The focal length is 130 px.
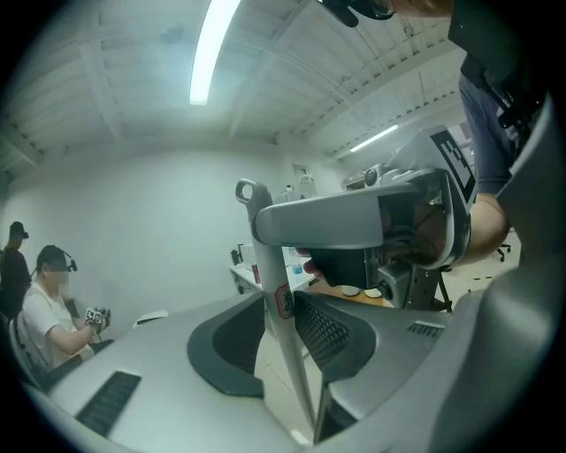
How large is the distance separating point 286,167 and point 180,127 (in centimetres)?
185.9

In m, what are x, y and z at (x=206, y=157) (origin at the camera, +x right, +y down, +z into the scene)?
(-1.044, -0.932, 1.673)

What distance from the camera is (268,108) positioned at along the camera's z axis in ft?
5.705

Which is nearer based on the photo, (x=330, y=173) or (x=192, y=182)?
(x=192, y=182)

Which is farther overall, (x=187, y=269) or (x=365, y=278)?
(x=187, y=269)

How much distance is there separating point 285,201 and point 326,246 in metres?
1.578

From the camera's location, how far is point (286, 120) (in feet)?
6.895

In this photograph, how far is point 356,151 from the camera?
354.1 cm

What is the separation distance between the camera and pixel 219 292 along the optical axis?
1.513m

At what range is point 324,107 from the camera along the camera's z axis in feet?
6.097

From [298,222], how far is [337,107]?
2883 millimetres

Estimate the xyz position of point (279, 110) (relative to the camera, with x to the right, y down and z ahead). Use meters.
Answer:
(-0.001, -1.838, 1.817)

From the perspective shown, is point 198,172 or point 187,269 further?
point 198,172

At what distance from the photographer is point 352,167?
3843mm

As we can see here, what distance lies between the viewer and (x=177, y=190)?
1.421m

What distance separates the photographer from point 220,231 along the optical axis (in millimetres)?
1649

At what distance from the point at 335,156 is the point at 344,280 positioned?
14.212 ft

